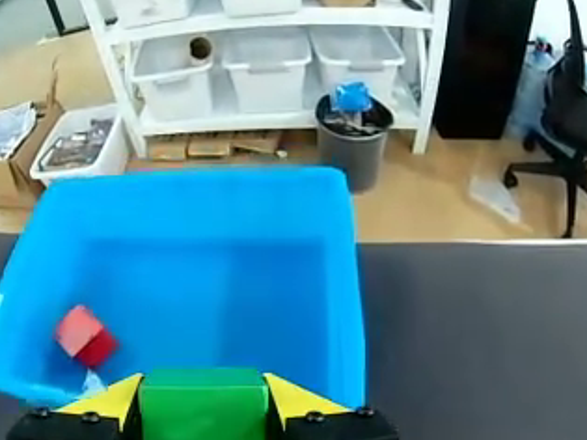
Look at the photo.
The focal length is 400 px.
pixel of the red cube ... (88, 336)
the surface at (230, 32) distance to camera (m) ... 1.269
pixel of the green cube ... (202, 431)
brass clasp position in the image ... Not in view.
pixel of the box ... (172, 275)
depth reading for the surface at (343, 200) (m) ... 0.244
